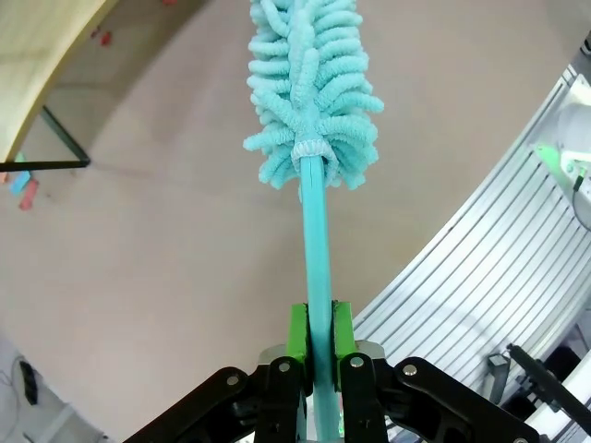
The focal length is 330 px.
Input: delta depth the point at x=257, y=292 vs the duster handle seen at x=316, y=240? (Unit: centimetres) No need to be exact.
Output: 27 cm
Input: Which is farther out, the point at x=132, y=373 or the point at x=361, y=332?
Output: the point at x=361, y=332
Input: How far off is the point at x=401, y=328 from whoever took this picture? (Unit: centimetres) No need to be exact.
Output: 57 cm
Input: Depth estimate for the point at x=180, y=208, please. (Unit: centimetres) No need to be exact.
Output: 39 cm
Input: In this picture, how far from the camera is the point at x=477, y=19? (Unit: centimetres) No need to be exact.
Output: 34 cm
